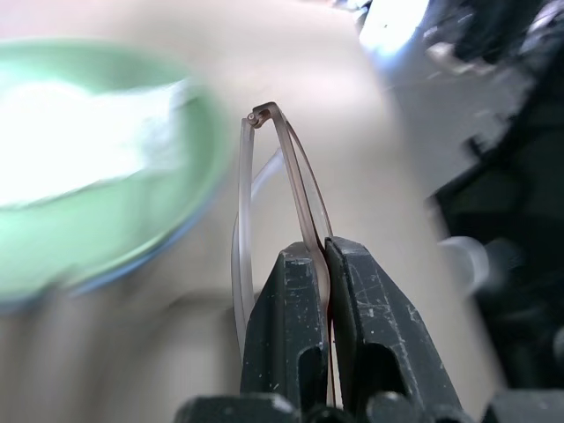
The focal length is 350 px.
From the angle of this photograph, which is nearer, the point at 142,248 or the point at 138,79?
the point at 142,248

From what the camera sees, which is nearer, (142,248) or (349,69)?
(142,248)

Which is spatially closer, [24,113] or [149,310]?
[149,310]

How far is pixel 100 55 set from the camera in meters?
0.232

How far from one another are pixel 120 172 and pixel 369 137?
0.591ft

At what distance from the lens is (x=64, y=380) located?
0.137m

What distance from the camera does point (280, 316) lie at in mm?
66

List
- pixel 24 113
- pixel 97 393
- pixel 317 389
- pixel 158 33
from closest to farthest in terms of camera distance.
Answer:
1. pixel 317 389
2. pixel 97 393
3. pixel 24 113
4. pixel 158 33

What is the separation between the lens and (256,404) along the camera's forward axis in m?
0.050

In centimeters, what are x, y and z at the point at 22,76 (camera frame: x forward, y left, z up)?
(22.2, 16.8, 8.9)

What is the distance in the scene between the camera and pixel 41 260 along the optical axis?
156mm

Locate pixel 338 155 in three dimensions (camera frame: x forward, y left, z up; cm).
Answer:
(25.0, -4.1, 4.2)

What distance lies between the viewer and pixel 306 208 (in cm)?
10.0

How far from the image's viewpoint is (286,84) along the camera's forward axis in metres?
0.289

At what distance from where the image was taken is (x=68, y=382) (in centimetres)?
13.7

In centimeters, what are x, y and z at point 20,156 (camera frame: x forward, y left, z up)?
(18.8, 14.3, 3.1)

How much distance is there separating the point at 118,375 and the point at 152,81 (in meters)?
0.180

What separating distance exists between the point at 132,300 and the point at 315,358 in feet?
0.404

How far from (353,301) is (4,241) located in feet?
0.548

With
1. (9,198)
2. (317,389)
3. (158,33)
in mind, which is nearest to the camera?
(317,389)

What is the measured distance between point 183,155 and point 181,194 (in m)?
0.028

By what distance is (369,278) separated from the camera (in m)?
0.074

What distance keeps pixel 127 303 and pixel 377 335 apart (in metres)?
0.130
